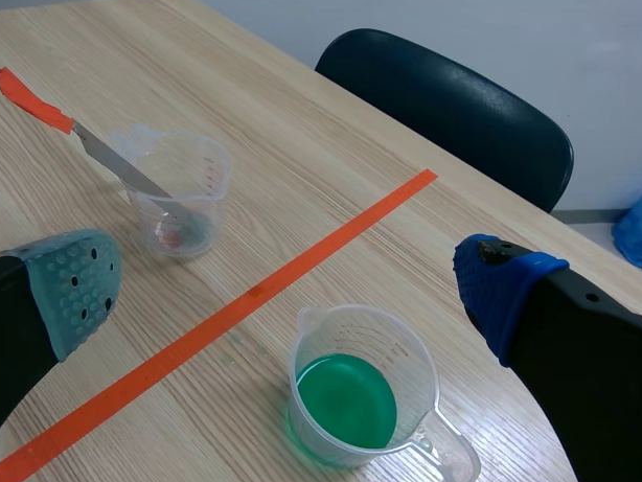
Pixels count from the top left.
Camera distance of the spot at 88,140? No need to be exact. 0.30 meters
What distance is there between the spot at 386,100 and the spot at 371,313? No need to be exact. 0.47 meters
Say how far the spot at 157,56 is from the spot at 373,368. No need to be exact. 0.57 meters
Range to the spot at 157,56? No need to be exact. 0.62 meters
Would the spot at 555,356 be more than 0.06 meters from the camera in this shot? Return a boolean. true
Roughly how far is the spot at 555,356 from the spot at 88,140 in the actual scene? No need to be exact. 0.32 meters
